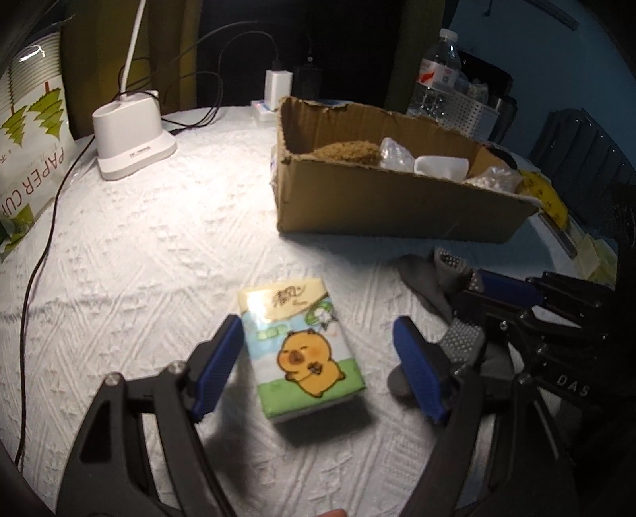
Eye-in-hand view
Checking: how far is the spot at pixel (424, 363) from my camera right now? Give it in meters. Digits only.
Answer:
0.078
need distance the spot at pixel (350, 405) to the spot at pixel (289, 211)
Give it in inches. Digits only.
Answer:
4.8
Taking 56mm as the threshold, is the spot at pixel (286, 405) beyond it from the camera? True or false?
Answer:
True.
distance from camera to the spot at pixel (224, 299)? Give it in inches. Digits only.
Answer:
5.3
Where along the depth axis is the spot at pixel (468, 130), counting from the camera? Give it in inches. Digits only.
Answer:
14.9
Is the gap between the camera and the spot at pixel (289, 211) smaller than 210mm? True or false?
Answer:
True.
